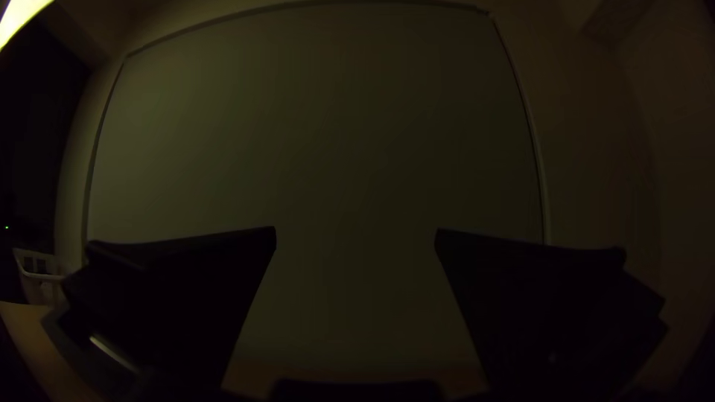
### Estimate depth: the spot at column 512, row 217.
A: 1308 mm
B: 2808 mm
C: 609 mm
C: 609 mm

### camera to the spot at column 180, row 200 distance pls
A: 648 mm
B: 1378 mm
A: 648 mm

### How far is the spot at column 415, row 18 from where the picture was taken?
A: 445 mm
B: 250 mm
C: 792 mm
C: 792 mm

